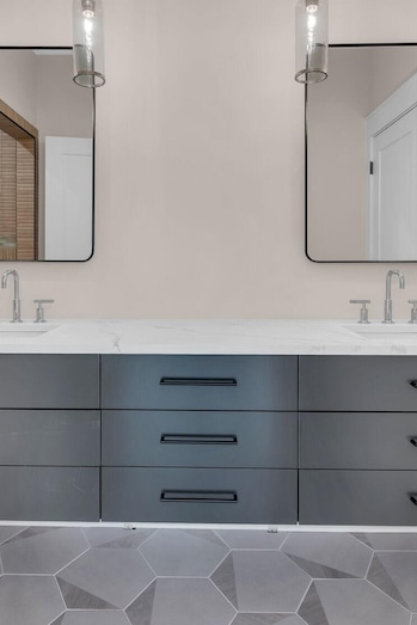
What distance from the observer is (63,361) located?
5.02ft

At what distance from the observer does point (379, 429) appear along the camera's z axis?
1.55 meters

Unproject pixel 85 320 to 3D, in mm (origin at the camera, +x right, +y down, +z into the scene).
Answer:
(-500, 27, 2120)

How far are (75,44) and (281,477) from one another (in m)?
1.55

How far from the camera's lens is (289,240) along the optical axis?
2154 millimetres

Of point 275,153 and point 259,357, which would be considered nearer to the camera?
point 259,357

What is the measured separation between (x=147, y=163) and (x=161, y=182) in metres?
0.10

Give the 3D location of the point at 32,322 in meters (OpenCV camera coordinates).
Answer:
(-0.70, 0.03, 2.08)

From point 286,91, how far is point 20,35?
1128mm

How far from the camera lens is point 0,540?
2071 millimetres

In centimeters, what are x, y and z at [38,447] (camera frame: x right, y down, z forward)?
(-49, 39, 155)

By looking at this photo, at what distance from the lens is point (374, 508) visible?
1563 millimetres

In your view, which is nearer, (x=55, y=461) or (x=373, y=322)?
(x=55, y=461)

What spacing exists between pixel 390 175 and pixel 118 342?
50.5 inches

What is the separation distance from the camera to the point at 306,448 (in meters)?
1.55

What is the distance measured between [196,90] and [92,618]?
75.4 inches

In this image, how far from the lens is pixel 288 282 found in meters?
2.17

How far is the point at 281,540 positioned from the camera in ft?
6.91

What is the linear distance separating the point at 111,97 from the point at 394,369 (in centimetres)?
151

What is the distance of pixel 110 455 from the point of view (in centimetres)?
155
